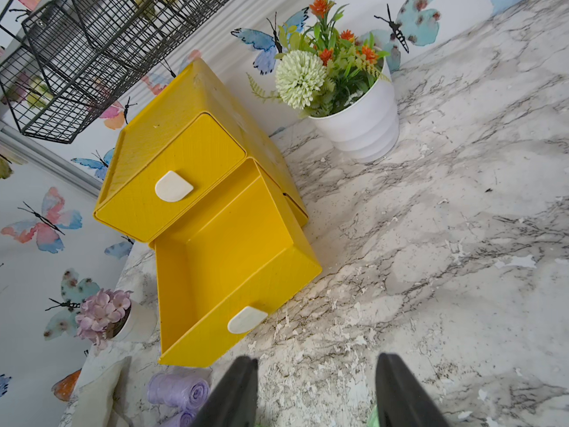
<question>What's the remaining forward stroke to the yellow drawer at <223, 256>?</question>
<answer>That'd be 271 mm.</answer>
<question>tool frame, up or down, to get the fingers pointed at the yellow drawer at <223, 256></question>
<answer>Move the gripper down.</answer>
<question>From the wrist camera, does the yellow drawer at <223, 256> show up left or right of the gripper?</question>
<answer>My answer: left.</answer>
